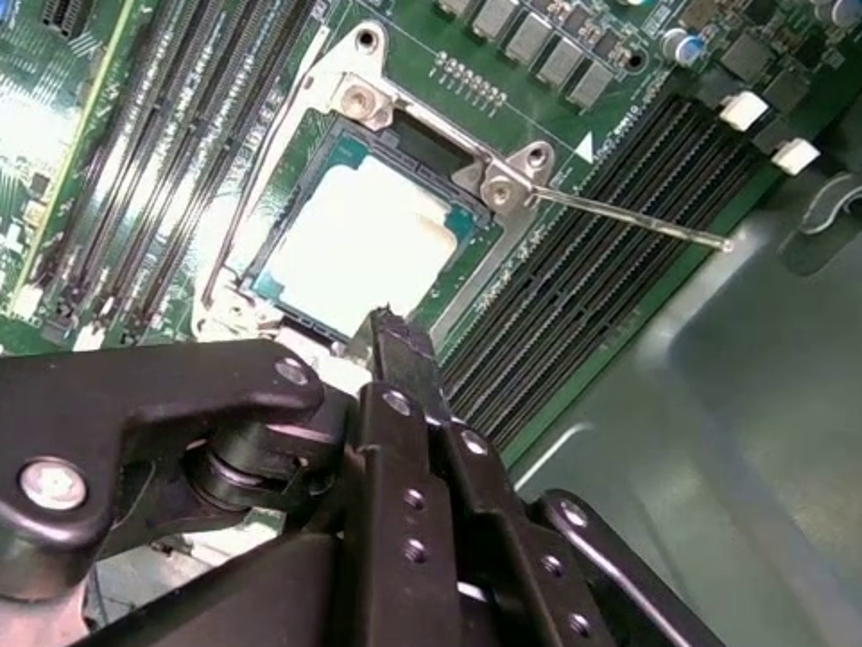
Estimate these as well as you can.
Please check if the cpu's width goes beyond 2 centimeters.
yes
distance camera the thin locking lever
19.9 centimeters
